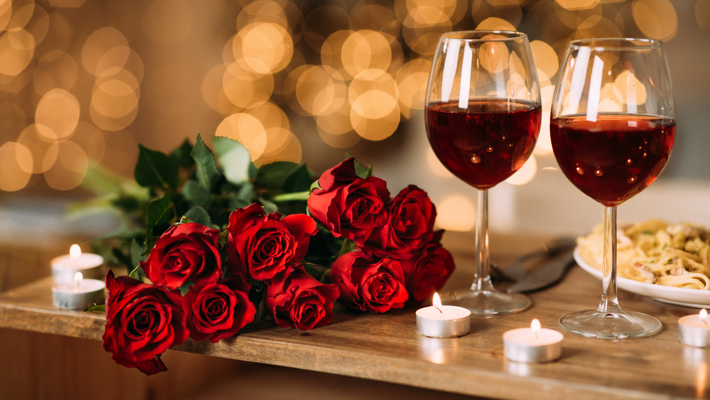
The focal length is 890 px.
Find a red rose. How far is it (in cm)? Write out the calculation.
Pixel: (142, 322)
Endpoints: (128, 276), (156, 373)
Size in pixels = sqrt((156 - 128)**2 + (373 - 276)**2) = 101 px
Real size ~ 6.8 cm
Depth = focal length * real size / size in pixels = 890 * 6.8 / 101 = 59.9 cm
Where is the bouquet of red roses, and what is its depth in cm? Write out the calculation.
Pixel: (255, 248)
Endpoints: (99, 251), (442, 231)
Size in pixels = sqrt((442 - 99)**2 + (251 - 231)**2) = 344 px
Real size ~ 25.3 cm
Depth = focal length * real size / size in pixels = 890 * 25.3 / 344 = 65.5 cm
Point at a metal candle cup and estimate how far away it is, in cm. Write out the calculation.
Pixel: (532, 344)
Endpoints: (503, 344), (561, 344)
Size in pixels = 561 - 503 = 58 px
Real size ~ 3.7 cm
Depth = focal length * real size / size in pixels = 890 * 3.7 / 58 = 56.8 cm
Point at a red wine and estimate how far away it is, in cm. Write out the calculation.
Pixel: (612, 153)
Endpoints: (555, 155), (669, 151)
Size in pixels = sqrt((669 - 555)**2 + (155 - 151)**2) = 114 px
Real size ~ 7.8 cm
Depth = focal length * real size / size in pixels = 890 * 7.8 / 114 = 60.9 cm
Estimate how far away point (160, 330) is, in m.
0.602
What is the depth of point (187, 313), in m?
0.610
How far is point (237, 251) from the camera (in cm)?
62.9
